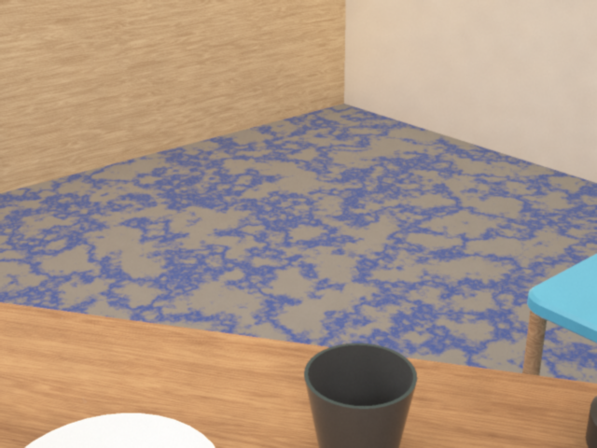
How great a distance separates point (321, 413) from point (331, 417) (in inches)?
0.40

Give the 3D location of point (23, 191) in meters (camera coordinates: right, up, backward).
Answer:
(-0.976, 0.114, -2.979)

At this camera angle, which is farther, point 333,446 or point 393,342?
point 393,342

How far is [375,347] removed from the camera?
67.1cm

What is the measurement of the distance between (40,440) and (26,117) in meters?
2.486

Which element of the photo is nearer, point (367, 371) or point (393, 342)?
point (367, 371)

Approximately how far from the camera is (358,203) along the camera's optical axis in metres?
2.856

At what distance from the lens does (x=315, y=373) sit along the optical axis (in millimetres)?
658

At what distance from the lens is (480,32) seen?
10.560 ft

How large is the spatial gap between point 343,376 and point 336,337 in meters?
1.426

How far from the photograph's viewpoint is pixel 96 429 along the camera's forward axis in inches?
25.83

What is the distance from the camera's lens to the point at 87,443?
0.651 metres

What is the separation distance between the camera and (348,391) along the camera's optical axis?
26.88 inches

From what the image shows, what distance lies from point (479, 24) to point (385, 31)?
0.509 metres

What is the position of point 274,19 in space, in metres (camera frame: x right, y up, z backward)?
(-0.100, 0.858, -3.512)

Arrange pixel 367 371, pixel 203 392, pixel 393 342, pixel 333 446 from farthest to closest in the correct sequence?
pixel 393 342 > pixel 203 392 > pixel 367 371 > pixel 333 446

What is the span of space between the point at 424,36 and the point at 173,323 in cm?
184.2

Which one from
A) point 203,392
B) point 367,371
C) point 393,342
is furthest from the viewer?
point 393,342

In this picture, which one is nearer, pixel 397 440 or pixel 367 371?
pixel 397 440

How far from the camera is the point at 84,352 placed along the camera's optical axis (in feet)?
2.648

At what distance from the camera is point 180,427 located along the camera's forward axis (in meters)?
0.649

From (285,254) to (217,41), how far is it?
47.85 inches

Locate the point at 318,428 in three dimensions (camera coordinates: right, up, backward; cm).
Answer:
(1.5, -15.5, -63.6)
